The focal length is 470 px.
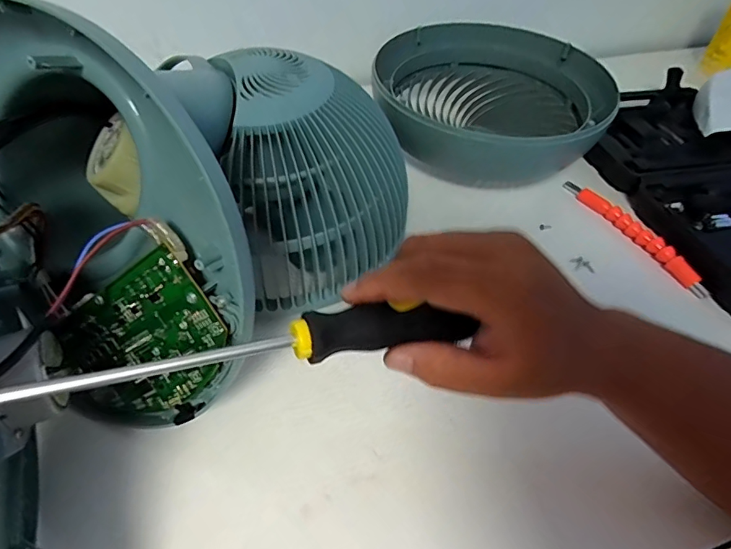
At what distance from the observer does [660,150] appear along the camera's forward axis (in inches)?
22.42

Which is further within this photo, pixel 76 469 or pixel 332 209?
pixel 332 209

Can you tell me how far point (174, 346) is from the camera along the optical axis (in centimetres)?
26.4

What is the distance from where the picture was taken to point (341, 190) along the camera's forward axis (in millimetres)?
404

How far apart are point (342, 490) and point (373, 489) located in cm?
2.0

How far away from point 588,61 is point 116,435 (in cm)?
59.0

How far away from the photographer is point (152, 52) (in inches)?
36.96

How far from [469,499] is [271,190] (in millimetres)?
264

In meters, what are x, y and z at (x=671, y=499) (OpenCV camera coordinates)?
(0.207, 0.152, 0.326)

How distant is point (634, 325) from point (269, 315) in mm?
245

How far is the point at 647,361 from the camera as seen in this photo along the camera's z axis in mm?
231

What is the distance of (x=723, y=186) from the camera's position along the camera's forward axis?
0.508 m

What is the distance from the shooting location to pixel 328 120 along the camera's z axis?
37.2 centimetres

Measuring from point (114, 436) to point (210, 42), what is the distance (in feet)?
2.829

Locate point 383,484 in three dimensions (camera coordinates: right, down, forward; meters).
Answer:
(0.011, 0.133, 0.303)

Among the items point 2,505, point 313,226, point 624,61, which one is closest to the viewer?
point 2,505

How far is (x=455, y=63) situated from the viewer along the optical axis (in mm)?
611

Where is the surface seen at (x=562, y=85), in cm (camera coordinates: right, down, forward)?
(23.4, -22.5, 56.6)

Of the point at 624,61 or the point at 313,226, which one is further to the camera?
the point at 624,61

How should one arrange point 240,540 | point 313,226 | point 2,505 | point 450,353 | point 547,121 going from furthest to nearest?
point 547,121 > point 313,226 > point 240,540 > point 2,505 > point 450,353

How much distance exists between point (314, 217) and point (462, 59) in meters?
0.354

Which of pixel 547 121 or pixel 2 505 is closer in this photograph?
pixel 2 505

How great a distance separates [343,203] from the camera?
411 millimetres
